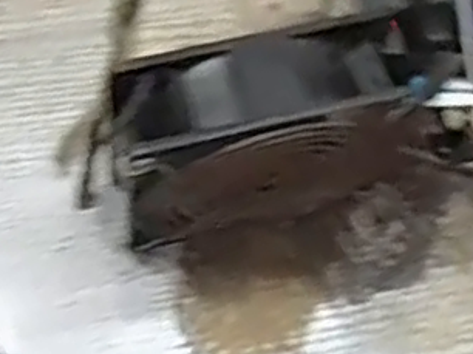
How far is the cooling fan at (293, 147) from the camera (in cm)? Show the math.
Opposite edges: (119, 135), (434, 66)
True size ≈ 14.2 cm
Apparent size = √((434 - 119)² + (135 - 66)²) = 322 px
Focal length ≈ 940 px
Distance = focal length × true size / apparent size = 940 × 14.2 / 322 = 41.5 cm
